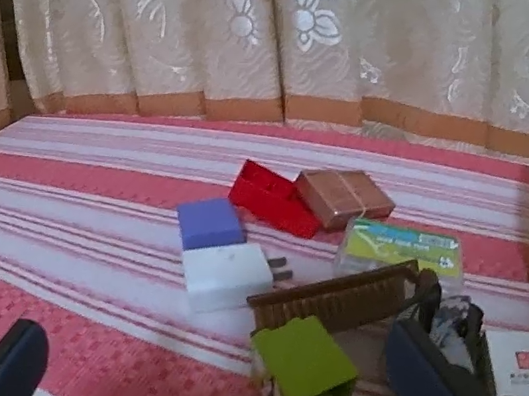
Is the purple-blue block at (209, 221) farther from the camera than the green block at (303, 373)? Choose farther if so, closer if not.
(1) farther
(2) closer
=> 1
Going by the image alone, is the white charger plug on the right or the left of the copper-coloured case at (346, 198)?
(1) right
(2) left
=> 2
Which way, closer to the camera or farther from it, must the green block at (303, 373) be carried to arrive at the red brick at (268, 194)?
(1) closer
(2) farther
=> 2
